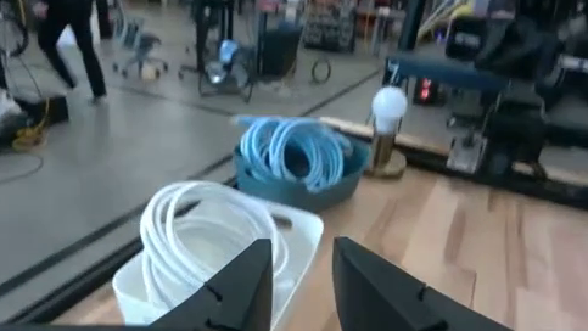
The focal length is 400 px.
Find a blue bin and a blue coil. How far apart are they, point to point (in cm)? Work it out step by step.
Blue bin: pixel (287, 192), depth ~ 52.6 cm
Blue coil: pixel (274, 135), depth ~ 54.6 cm
Offset in the image plane ~ 8.0 cm
Depth offset = 54.6 - 52.6 = 2.0 cm
Straight-line distance = sqrt(offset in the image plane**2 + depth offset**2) = sqrt(8.0**2 + 2.0**2) = 8.2 cm
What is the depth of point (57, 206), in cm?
195.8
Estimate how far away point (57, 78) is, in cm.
327.6
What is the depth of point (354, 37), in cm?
409.2
